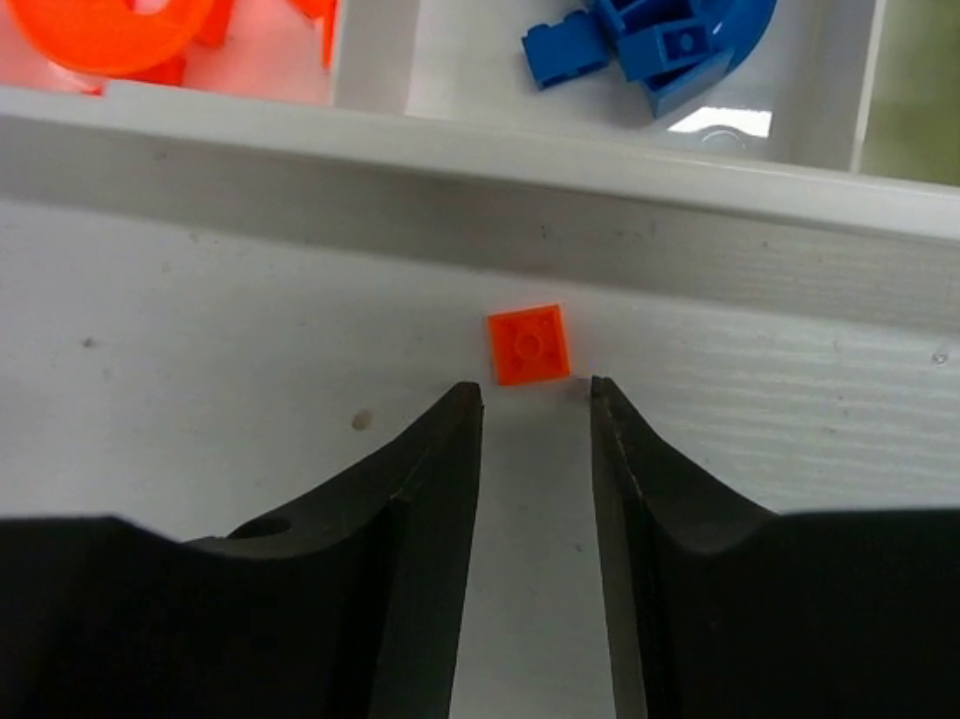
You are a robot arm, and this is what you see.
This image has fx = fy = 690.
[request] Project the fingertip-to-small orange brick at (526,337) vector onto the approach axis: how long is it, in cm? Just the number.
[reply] 1.2
